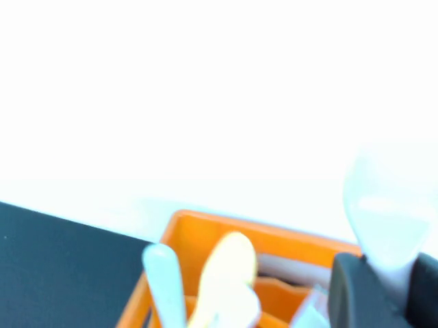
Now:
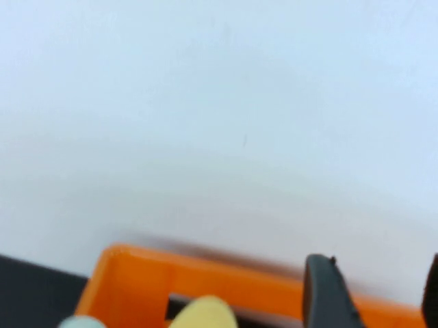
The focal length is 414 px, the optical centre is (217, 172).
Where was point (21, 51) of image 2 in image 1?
[112, 79]
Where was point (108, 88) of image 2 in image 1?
[171, 101]
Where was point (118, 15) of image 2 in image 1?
[175, 50]
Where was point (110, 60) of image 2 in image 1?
[171, 81]
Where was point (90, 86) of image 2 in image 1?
[159, 100]
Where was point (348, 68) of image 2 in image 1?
[346, 75]
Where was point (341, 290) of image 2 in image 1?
on the gripper
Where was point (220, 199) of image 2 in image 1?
[258, 182]
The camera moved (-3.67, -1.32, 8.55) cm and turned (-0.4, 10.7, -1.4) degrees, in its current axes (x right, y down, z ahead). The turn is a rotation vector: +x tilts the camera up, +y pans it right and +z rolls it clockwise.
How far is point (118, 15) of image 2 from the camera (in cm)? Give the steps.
Match in image 1: (175, 50)
Lens distortion: small
With the camera's turn undone = (175, 50) rotated by (0.4, -10.7, 1.4) degrees = (97, 40)
Parallax in y = 40 − 15 = 25 px
Pixels from centre = 40 − 172 = -132 px
Depth = (focal length × move down − pixels from centre × move ahead) ÷ parallax = (414 × (-1.32) − (-132) × 8.55) ÷ 25 = (-546.48 − (-1128.6)) ÷ 25 = 582.12 ÷ 25 = 23.3 cm
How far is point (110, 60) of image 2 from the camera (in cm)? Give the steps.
Match in image 1: (171, 81)
Lens distortion: small
With the camera's turn undone = (171, 81) rotated by (0.4, -10.7, 1.4) degrees = (92, 72)
Parallax in x = 92 − 110 = -18 px
Pixels from centre = 92 − 217 = -125 px
Depth = (focal length × move right − pixels from centre × move ahead) ÷ parallax = (414 × (-3.67) − (-125) × 8.55) ÷ (-18) = (-1519.38 − (-1068.75)) ÷ (-18) = -450.63 ÷ (-18) = 25.0 cm
